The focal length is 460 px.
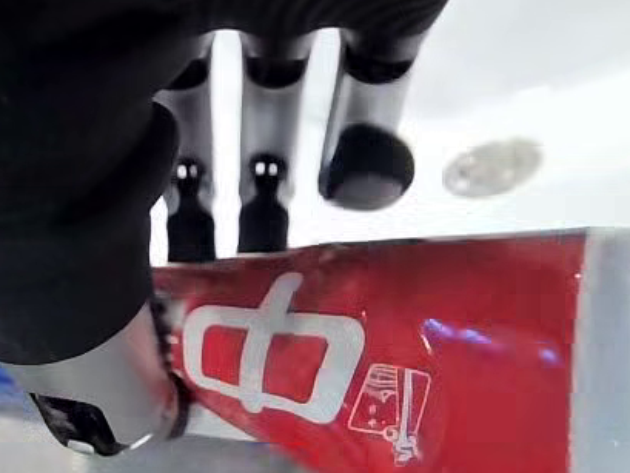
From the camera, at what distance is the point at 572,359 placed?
0.217 ft

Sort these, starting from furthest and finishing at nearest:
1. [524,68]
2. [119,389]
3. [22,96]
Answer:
[524,68] → [119,389] → [22,96]

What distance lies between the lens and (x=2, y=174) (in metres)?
0.049

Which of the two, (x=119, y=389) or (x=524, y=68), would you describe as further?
(x=524, y=68)

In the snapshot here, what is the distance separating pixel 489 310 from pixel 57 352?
71 millimetres

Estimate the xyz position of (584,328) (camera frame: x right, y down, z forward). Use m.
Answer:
(0.035, 0.012, 0.066)

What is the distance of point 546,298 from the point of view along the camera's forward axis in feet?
0.225

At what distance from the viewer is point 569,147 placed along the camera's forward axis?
0.321 m

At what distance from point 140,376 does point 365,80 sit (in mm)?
79

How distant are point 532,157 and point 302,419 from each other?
306 millimetres

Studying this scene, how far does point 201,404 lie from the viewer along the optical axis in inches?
3.98

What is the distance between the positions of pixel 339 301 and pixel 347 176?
43 millimetres

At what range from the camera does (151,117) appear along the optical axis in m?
0.063

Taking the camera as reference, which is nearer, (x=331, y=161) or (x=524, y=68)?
(x=331, y=161)

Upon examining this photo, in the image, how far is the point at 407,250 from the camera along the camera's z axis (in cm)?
8.6

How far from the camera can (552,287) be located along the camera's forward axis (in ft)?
0.225

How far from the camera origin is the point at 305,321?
0.087 metres

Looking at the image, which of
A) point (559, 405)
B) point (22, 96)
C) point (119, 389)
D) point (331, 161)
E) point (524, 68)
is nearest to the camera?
point (22, 96)

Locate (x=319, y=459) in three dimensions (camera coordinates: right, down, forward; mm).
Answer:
(0, 41, 86)

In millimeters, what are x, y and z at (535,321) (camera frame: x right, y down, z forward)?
(30, 12, 68)

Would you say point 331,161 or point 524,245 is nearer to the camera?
point 524,245

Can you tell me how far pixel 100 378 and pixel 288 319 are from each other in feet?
0.125
